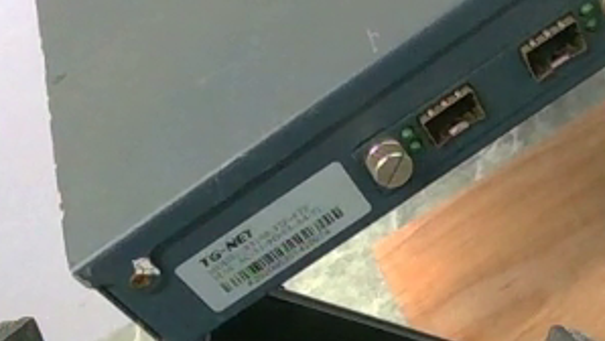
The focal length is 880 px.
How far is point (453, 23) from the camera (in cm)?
20.2
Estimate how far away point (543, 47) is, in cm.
21.4
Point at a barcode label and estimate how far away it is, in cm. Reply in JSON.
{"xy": [281, 242], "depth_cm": 22.7}
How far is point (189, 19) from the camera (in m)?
0.262
